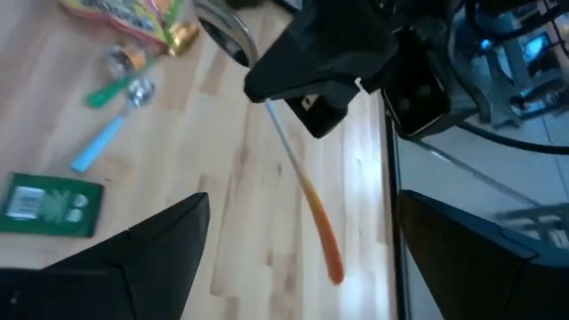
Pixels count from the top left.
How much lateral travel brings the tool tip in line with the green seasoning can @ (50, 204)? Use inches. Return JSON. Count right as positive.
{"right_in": -9.6}
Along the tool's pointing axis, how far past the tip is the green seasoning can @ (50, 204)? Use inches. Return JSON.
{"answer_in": 6.1}
